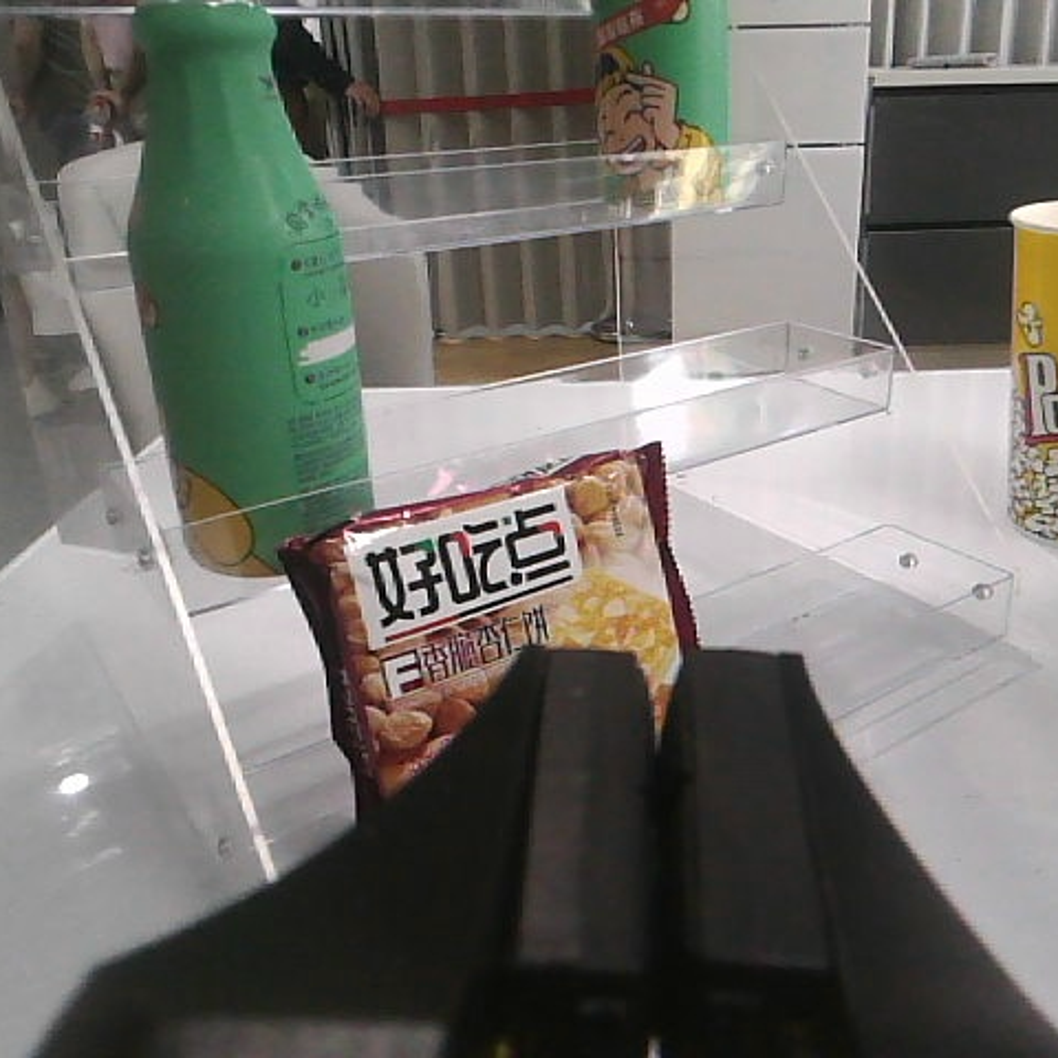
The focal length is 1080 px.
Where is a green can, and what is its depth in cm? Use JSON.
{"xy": [232, 230], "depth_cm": 33.1}
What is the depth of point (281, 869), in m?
0.377
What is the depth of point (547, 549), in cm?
37.5
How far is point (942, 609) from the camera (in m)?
0.544
